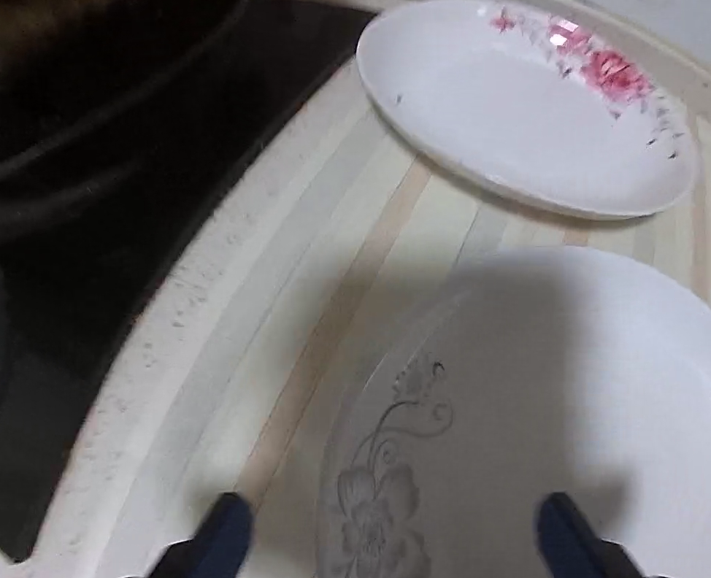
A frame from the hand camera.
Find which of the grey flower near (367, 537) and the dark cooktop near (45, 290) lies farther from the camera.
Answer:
I think the dark cooktop.
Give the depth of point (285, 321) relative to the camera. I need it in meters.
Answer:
Estimated at 0.182 meters.
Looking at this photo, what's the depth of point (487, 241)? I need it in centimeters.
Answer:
Approximately 20.2 centimeters.
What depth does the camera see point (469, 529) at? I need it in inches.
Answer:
5.6 inches or so.
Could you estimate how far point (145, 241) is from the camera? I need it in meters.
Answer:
Maybe 0.197 meters.
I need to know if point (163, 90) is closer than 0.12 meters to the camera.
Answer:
No.
